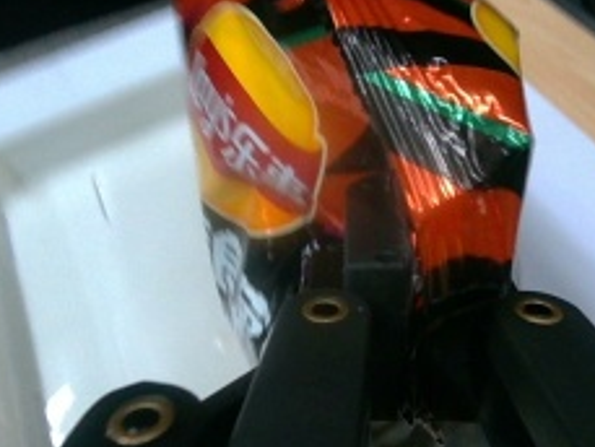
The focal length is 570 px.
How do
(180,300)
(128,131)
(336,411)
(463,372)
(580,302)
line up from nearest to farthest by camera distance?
(336,411) → (463,372) → (580,302) → (180,300) → (128,131)

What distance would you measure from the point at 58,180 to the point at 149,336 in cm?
12.6

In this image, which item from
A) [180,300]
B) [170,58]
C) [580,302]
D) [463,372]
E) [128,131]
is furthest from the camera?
[170,58]

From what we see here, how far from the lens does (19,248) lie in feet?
1.085

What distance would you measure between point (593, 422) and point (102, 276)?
0.291 meters

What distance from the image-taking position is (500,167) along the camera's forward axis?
8.4cm

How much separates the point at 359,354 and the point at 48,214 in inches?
12.39

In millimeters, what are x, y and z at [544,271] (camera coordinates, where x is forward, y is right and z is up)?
(275, 124, -24)

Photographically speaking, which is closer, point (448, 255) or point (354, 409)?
point (354, 409)

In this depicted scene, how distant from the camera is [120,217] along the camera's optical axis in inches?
13.06

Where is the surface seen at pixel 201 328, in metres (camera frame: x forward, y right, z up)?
(0.287, -0.047, -0.052)

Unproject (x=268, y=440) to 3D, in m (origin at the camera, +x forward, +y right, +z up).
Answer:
(0.054, -0.003, -0.020)

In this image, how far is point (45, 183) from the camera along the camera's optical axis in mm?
352

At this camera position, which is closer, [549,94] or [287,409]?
[287,409]

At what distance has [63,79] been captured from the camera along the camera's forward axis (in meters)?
0.403

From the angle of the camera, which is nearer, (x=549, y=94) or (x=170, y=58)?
(x=549, y=94)

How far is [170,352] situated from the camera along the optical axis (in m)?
0.283

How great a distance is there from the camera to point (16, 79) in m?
0.411

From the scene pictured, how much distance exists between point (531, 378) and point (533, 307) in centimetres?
1.5

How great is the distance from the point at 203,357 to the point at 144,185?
0.116m

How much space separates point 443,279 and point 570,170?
0.256 metres

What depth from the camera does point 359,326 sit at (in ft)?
0.231

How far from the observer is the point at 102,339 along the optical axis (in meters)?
0.293
